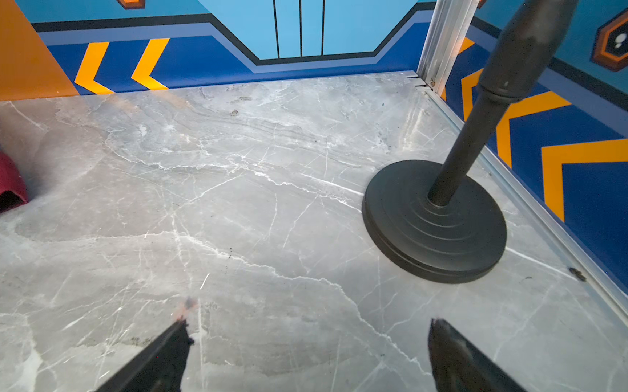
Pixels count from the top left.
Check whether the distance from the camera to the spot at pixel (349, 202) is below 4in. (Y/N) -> N
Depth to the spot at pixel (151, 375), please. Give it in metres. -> Around 0.07m
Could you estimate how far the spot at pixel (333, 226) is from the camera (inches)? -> Around 8in
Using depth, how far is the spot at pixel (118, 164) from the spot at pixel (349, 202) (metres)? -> Around 0.25m
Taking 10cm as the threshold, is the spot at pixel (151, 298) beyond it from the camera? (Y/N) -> Y
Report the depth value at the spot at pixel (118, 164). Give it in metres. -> Around 0.26m
